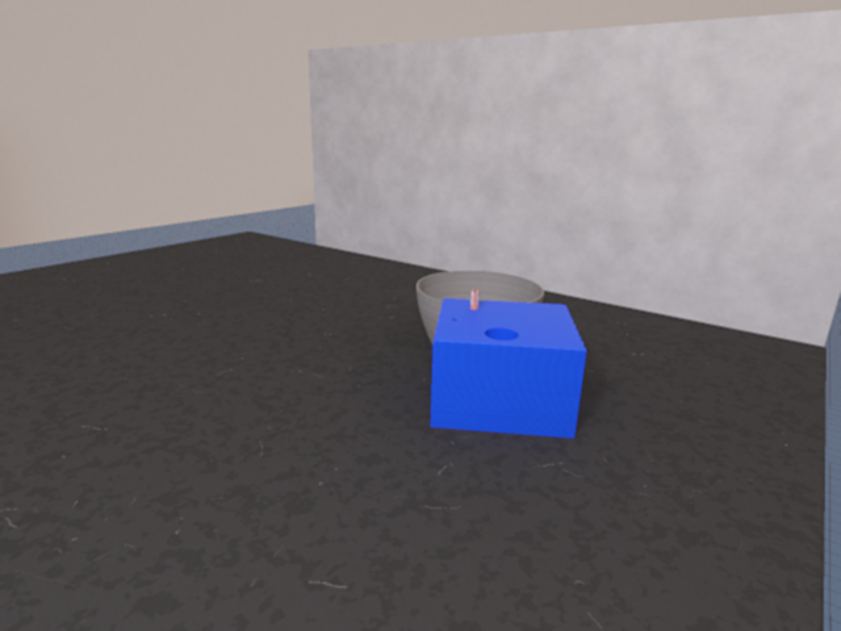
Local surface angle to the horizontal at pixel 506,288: 80°
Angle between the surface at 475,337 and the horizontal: 1°
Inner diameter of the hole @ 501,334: 2.5 centimeters
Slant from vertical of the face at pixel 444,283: 8°
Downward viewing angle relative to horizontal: 20°
